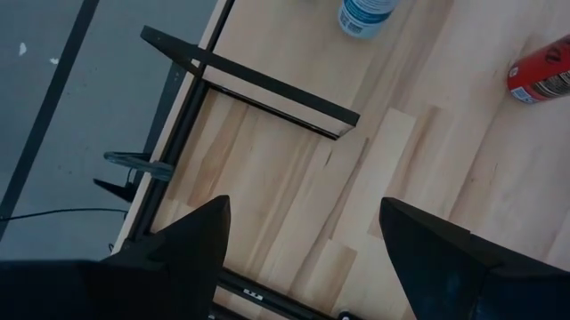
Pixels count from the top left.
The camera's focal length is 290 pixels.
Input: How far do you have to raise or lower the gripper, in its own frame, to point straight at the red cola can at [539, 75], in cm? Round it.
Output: 4 cm up.
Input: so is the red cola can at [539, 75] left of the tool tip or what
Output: No
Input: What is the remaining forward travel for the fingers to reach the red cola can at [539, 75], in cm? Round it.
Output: Roughly 25 cm.
